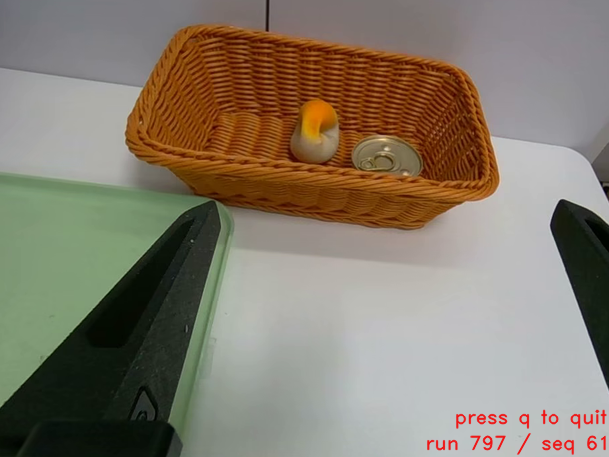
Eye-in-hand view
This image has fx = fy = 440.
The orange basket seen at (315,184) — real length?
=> About 29.8 cm.
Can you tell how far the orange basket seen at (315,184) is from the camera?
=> About 32.9 cm.
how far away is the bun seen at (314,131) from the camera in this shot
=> About 41.2 cm.
